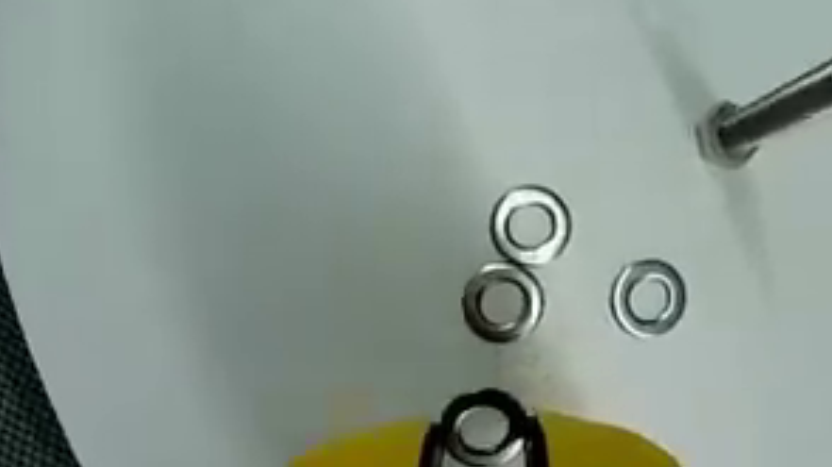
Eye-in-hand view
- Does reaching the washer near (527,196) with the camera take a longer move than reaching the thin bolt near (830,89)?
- Yes.
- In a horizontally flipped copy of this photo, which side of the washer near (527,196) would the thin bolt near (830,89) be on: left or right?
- Left.
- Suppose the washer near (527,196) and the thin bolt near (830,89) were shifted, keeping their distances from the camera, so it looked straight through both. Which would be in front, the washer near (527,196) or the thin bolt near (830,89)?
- The thin bolt.
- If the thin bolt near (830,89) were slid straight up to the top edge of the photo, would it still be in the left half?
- No.
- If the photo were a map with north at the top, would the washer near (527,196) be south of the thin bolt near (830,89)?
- Yes.
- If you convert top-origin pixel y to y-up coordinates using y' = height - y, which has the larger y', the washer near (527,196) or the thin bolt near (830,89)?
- The thin bolt.
